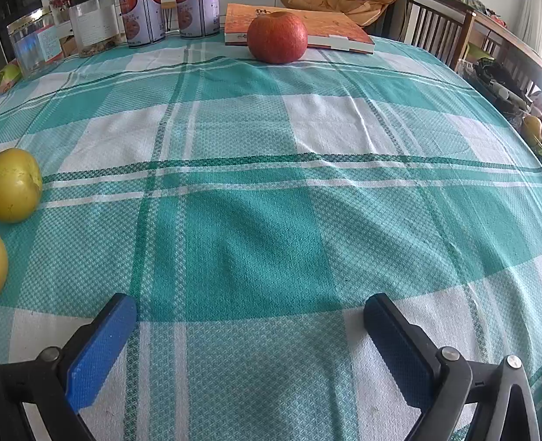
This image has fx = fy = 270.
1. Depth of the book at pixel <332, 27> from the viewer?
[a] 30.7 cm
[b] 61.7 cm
a
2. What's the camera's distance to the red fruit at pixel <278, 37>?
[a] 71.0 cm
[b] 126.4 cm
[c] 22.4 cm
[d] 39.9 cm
c
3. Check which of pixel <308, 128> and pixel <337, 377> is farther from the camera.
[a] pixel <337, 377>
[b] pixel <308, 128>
b
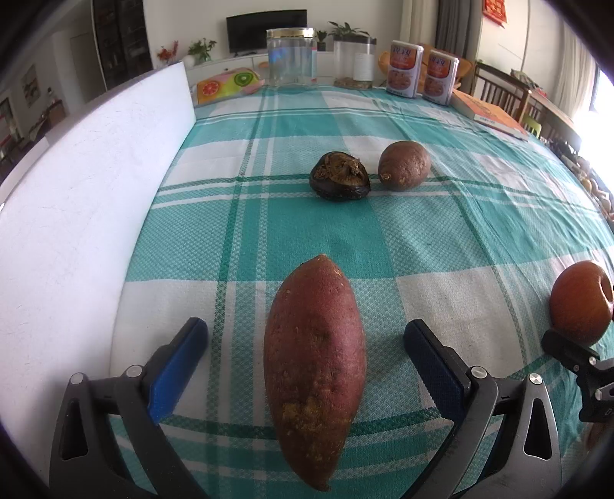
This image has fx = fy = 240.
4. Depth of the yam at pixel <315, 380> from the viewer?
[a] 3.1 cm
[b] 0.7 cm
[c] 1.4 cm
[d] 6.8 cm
d
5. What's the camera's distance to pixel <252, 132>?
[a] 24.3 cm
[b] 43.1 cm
a
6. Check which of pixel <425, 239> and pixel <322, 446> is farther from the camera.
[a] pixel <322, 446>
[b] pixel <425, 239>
b
